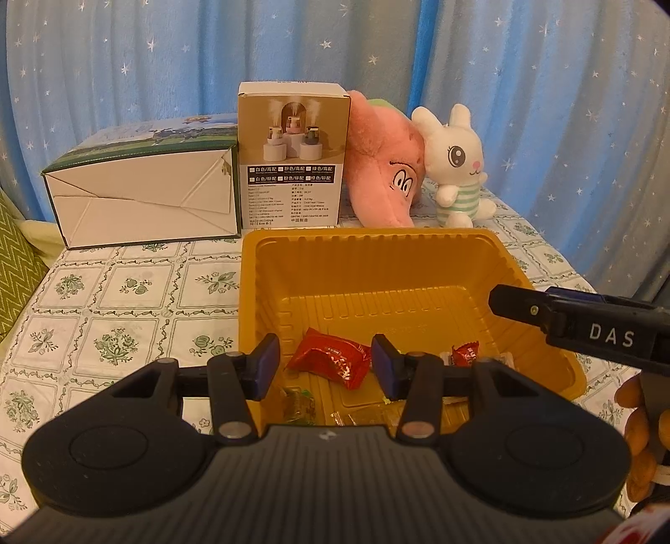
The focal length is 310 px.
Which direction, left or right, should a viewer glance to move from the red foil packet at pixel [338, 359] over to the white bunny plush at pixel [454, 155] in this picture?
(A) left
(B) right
(B) right
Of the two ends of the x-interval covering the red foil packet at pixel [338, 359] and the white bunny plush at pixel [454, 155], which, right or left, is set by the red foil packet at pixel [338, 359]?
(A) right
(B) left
(B) left
